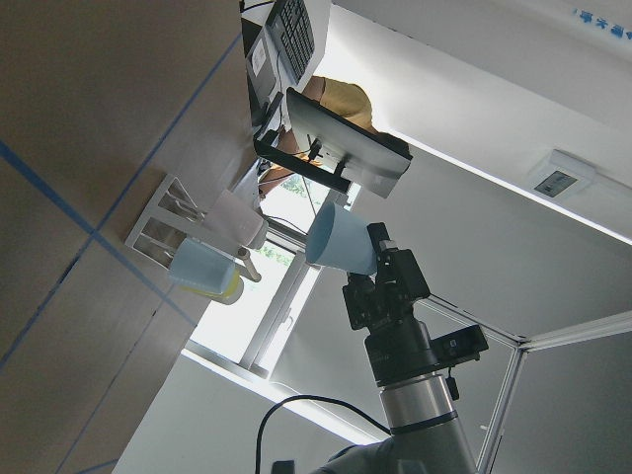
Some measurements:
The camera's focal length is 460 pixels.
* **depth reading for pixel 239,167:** 106 cm
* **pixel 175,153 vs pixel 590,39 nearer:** pixel 175,153
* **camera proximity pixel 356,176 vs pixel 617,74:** pixel 356,176
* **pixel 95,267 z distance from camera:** 66 cm
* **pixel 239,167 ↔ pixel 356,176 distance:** 40 cm
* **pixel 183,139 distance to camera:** 73 cm
